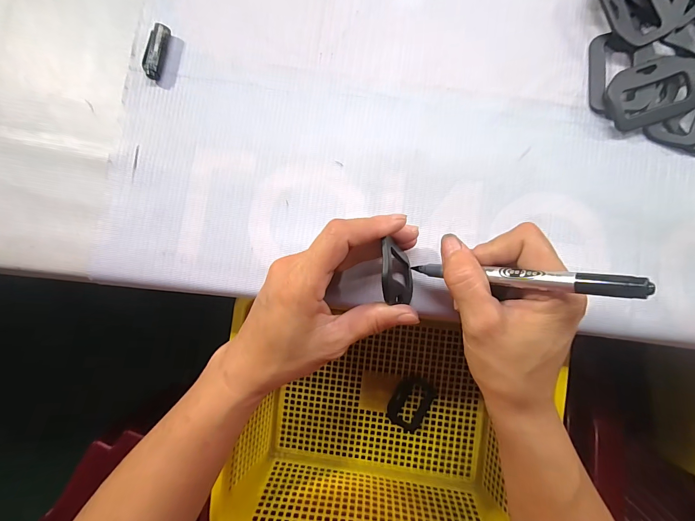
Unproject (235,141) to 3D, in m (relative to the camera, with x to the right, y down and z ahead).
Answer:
(-0.085, -0.091, 0.259)

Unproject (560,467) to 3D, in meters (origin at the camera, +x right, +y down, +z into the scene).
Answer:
(0.120, 0.117, 0.192)

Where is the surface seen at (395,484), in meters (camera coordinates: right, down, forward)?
(0.055, 0.255, 0.388)

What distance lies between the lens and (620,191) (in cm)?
25.0

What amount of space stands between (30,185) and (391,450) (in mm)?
436

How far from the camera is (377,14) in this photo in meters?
0.265

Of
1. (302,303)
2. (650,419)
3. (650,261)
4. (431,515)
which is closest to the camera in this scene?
(302,303)

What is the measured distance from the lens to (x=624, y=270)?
242 millimetres

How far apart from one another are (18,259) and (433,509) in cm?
44.0

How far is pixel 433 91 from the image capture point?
0.841 ft

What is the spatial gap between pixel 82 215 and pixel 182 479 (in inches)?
8.03

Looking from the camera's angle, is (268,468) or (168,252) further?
(268,468)

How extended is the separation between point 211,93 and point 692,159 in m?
0.361

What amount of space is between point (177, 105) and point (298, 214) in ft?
0.416

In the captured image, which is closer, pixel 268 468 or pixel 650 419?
pixel 268 468

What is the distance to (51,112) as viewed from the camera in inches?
10.38

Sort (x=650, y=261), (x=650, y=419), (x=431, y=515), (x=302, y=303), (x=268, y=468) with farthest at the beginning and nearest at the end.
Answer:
(x=650, y=419) > (x=268, y=468) > (x=431, y=515) > (x=650, y=261) > (x=302, y=303)

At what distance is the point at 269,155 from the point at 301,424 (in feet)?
1.053

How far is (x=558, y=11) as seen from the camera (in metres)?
0.259

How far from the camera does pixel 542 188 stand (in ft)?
0.820

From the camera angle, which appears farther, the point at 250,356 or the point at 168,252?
the point at 168,252

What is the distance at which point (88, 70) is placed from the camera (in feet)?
0.856

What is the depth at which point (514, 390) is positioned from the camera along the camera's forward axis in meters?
0.186
